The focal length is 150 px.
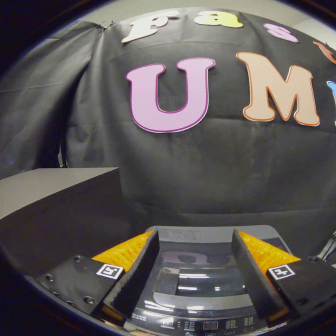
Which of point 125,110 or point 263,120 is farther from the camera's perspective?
point 125,110

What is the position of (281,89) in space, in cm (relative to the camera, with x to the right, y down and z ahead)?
(33.4, -29.8, 31.9)

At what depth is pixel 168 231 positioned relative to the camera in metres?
0.391

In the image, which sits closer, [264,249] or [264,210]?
[264,249]

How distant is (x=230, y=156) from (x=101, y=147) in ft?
1.639

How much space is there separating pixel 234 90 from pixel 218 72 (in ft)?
0.283

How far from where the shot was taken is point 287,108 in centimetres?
33.5

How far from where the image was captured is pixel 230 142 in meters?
0.430

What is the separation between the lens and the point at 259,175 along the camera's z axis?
431 millimetres

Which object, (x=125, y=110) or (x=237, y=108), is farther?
(x=125, y=110)

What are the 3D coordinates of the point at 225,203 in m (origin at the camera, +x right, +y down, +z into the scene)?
(0.194, 0.139, 0.484)

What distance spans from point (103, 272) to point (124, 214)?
290 mm

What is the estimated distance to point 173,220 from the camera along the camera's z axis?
55.6 cm

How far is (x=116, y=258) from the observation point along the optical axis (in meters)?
0.088

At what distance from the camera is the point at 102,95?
518 mm

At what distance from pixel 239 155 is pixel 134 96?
423 mm

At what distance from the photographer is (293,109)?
33.4 centimetres
